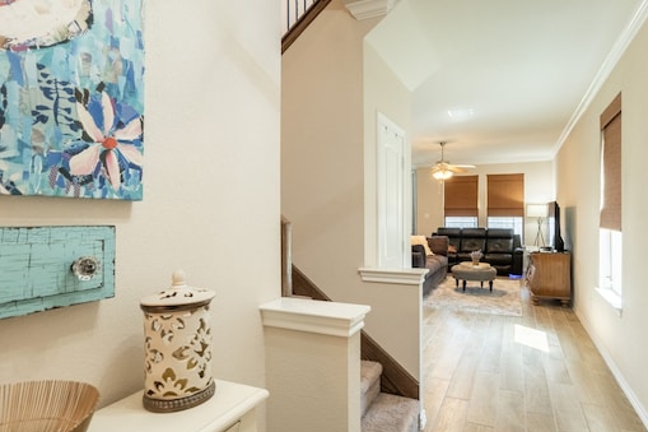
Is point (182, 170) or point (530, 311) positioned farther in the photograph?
point (530, 311)

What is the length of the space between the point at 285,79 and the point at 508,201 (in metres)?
7.85

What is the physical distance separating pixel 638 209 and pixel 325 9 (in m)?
2.65

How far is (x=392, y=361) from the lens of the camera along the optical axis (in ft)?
8.00

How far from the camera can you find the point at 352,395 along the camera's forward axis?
4.16ft

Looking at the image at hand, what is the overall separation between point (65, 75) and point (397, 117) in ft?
9.33

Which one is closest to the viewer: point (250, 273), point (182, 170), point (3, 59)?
point (3, 59)

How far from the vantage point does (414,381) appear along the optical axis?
2.35 metres

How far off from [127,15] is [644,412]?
3357 mm

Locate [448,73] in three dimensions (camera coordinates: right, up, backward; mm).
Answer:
(1270, 1437, -3670)

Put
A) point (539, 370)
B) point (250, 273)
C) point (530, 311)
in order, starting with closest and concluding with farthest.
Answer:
point (250, 273), point (539, 370), point (530, 311)

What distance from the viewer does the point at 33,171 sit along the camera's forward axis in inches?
29.7

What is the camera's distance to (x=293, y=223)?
2.86m

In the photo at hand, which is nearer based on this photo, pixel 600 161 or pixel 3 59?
pixel 3 59

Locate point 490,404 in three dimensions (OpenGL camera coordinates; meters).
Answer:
(1.21, -1.37, -2.51)

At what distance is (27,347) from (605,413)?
3.18 meters

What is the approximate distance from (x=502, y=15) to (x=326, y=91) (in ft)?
4.54

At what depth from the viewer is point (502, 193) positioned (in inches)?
356

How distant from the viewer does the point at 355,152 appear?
2633 millimetres

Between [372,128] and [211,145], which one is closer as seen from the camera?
[211,145]

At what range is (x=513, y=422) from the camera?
2.27 metres

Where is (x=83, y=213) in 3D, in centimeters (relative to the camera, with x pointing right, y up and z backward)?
(-53, 0, -85)

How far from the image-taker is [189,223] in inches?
43.6
